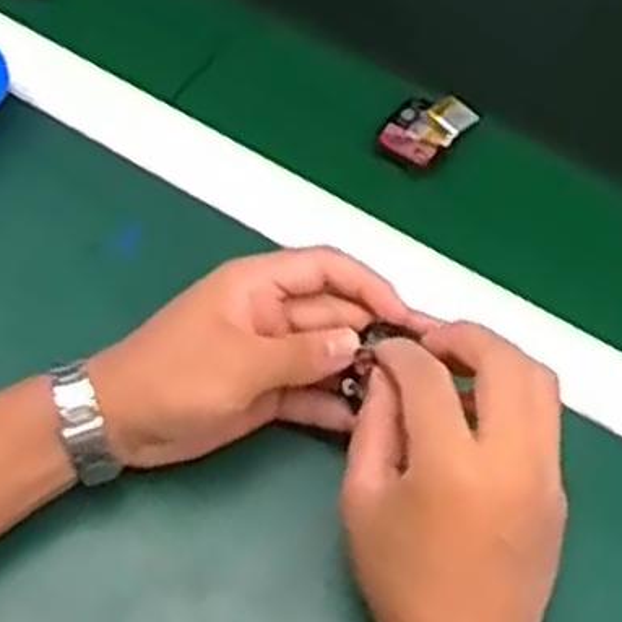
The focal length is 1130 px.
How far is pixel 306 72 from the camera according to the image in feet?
2.02

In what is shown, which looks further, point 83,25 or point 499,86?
point 499,86

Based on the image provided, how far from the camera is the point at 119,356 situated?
47.2cm

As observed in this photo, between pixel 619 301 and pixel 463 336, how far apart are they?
201 millimetres

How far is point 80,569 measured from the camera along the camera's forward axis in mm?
483

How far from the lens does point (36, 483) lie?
0.47m

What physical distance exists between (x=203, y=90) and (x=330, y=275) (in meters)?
0.19

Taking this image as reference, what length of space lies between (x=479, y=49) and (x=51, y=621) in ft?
1.70

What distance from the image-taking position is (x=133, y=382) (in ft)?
1.52

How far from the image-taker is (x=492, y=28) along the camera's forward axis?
0.81m

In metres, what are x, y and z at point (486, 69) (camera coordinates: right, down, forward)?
(0.129, -0.178, 0.824)

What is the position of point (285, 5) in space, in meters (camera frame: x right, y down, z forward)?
(-0.019, -0.218, 0.798)

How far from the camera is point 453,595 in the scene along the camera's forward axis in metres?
0.41

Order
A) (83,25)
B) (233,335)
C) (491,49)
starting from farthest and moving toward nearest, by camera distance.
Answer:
(491,49)
(83,25)
(233,335)

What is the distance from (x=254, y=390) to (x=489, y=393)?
0.339 feet

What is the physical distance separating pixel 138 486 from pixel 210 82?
240 millimetres

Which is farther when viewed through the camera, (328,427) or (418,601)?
(328,427)

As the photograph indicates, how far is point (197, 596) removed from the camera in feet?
1.58

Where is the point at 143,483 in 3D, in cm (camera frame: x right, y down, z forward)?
(-7.2, 7.4, 49.9)

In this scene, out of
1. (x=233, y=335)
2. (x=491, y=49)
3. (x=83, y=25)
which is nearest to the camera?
(x=233, y=335)

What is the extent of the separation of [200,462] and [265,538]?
0.04 meters

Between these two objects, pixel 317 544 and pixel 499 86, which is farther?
pixel 499 86

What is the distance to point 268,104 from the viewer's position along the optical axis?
2.024ft
